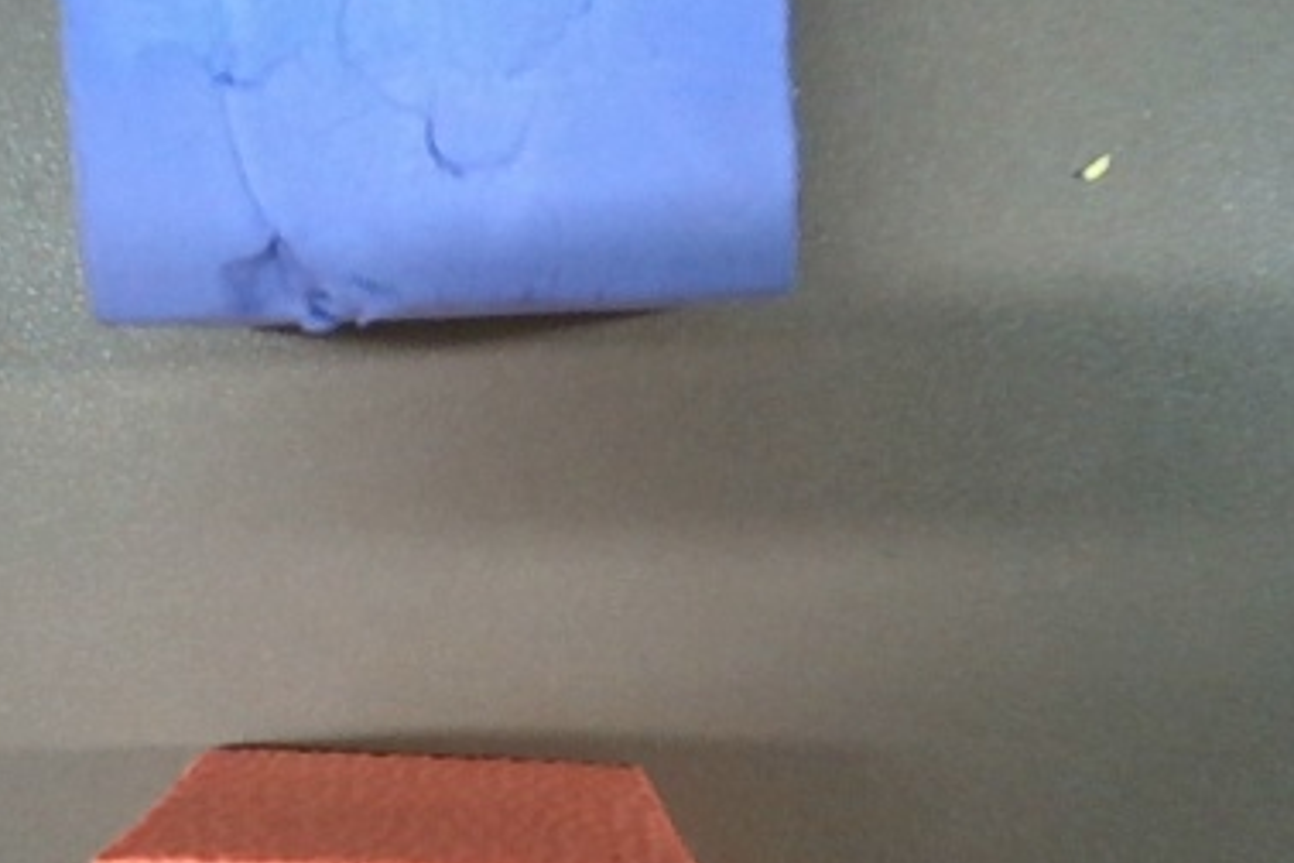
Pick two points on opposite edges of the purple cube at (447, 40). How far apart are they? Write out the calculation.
Physical span ≈ 6.0 cm
Edge pixels: (64, 53), (790, 29)
Span in the image = sqrt((790 - 64)^2 + (53 - 29)^2) = 726 px
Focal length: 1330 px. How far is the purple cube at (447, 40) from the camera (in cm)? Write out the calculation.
Distance from the camera = focal length * physical span / span in the image = 1330 * 6.0 / 726 = 11.0 cm
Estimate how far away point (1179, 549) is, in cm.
17.4
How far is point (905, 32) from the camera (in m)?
0.162
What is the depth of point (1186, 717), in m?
0.179
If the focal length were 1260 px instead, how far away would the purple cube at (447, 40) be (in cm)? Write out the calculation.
Distance from the camera = focal length * physical span / span in the image = 1260 * 6.0 / 726 = 10.4 cm
